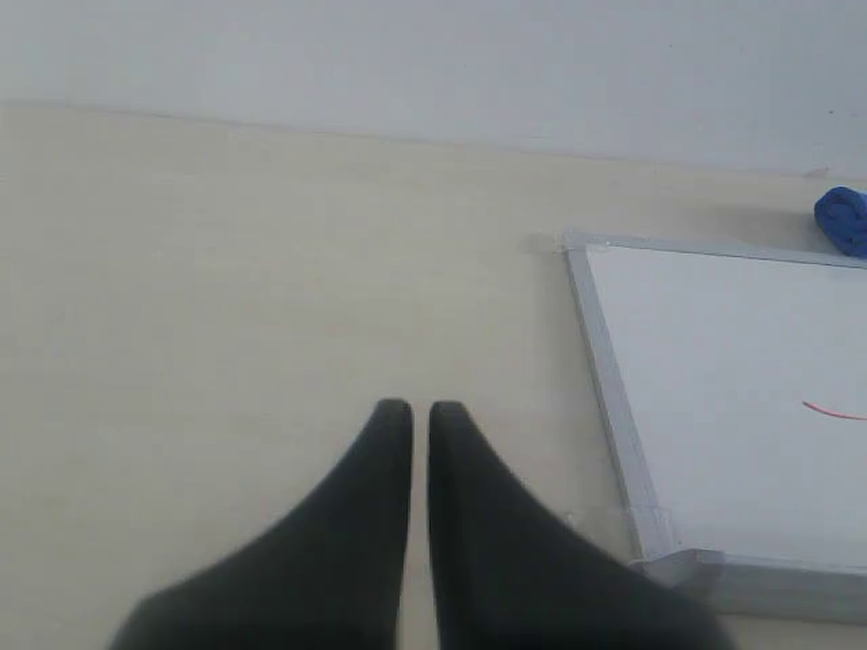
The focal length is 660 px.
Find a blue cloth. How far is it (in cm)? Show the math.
Pixel: (841, 210)
Opposite edges: (840, 187), (840, 249)
Apparent size = 249 - 187 = 62 px
Actual size: about 5.0 cm
Distance = focal length * actual size / apparent size = 660 * 5.0 / 62 = 53.2 cm
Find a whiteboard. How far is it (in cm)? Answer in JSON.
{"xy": [714, 344], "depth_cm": 41.6}
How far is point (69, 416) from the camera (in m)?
0.35
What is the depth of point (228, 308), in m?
0.43
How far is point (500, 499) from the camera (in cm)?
8.4
